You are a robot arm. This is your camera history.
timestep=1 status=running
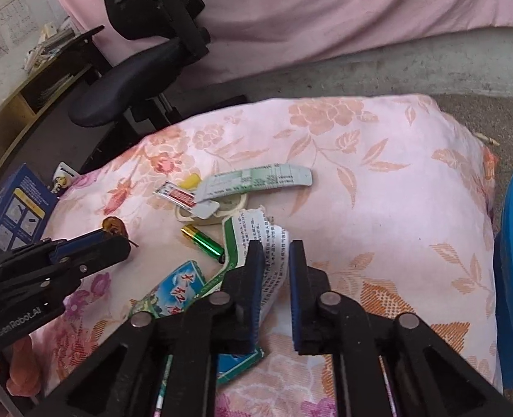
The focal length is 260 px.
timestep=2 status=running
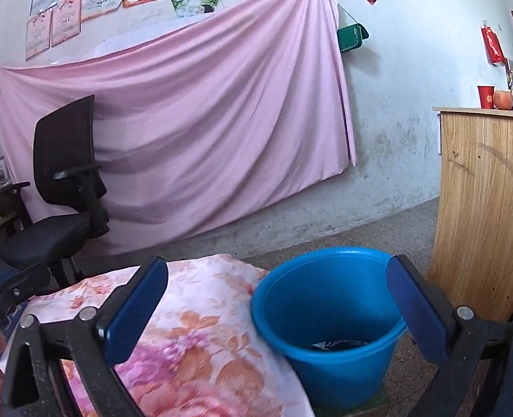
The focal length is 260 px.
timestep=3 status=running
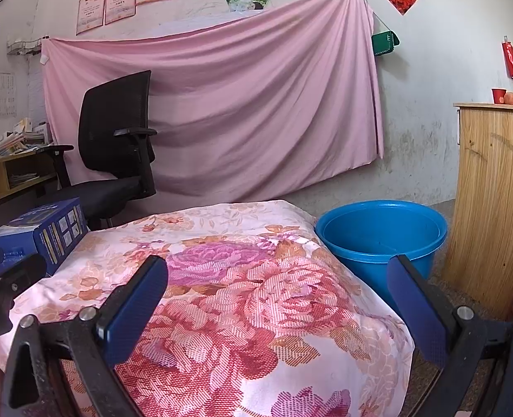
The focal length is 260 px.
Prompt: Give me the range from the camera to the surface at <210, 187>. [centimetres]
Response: It's about 127.6cm away.

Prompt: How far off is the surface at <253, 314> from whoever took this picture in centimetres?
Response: Depth: 20.0cm.

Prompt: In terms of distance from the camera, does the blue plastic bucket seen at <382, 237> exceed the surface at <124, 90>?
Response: No.

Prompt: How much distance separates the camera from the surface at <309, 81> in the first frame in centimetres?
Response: That's 95.5cm.

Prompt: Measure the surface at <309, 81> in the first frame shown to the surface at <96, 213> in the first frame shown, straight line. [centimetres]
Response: Looks like 98.6cm.

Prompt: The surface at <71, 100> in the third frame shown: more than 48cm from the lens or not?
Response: Yes.

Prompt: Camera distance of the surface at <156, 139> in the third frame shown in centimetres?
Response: Estimated at 116.0cm.

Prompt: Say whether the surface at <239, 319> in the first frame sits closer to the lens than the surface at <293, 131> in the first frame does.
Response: Yes.

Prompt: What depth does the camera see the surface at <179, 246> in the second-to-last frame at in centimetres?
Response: It's about 129.7cm away.

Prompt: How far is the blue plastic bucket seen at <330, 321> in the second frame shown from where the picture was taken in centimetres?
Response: The camera is 52.7cm from the blue plastic bucket seen at <330, 321> in the second frame shown.

